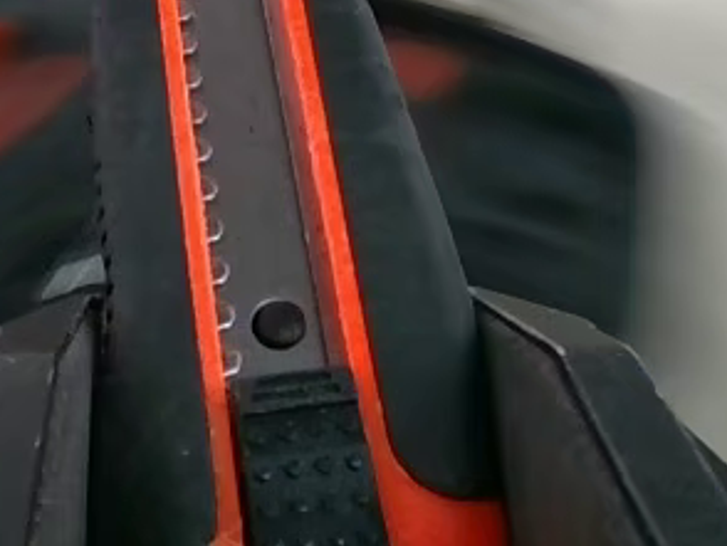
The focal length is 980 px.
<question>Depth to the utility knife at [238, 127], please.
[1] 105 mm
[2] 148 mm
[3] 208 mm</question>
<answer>1</answer>
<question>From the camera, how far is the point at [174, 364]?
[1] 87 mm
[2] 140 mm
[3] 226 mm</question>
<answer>1</answer>
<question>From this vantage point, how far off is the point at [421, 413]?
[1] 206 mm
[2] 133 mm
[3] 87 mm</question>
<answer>3</answer>
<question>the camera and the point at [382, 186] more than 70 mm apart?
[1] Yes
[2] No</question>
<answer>1</answer>
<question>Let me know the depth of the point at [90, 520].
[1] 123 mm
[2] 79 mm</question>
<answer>2</answer>
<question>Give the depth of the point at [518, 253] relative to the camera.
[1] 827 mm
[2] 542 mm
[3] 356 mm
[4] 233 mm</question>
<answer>4</answer>
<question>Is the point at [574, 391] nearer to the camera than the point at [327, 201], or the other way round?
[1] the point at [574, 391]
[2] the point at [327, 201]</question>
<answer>1</answer>
